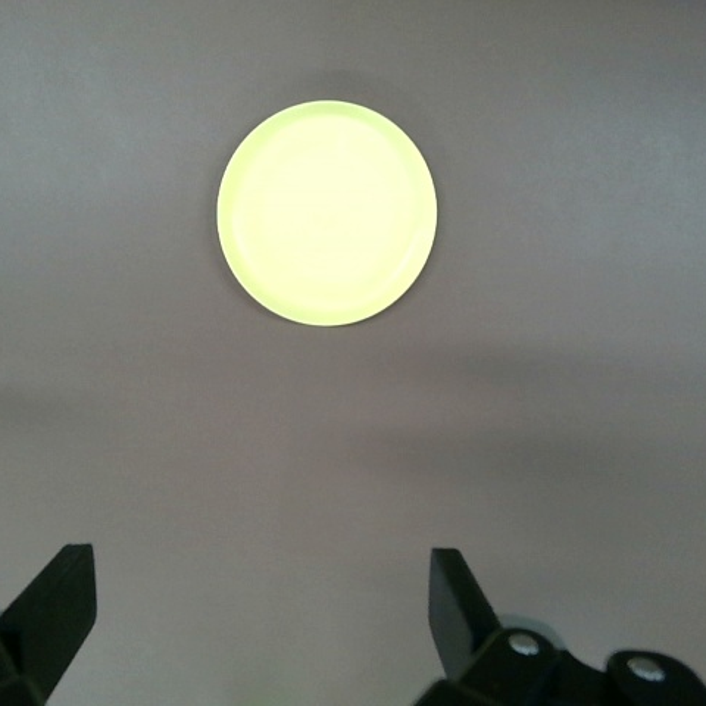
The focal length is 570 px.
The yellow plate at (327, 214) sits 377mm from the gripper's fingertips.
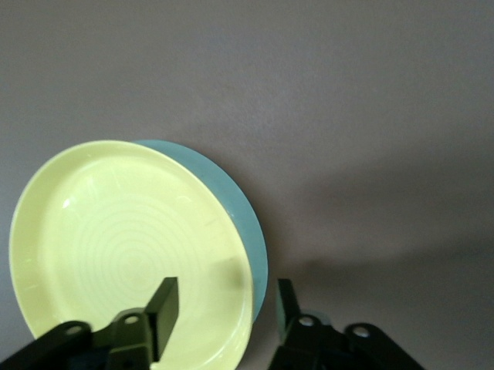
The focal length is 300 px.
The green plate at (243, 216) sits 54mm from the gripper's fingertips.
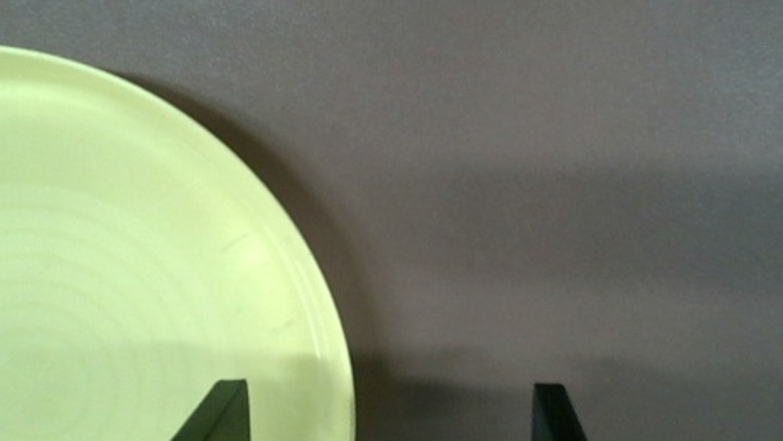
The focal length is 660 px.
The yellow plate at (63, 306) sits 93mm from the gripper's fingertips.
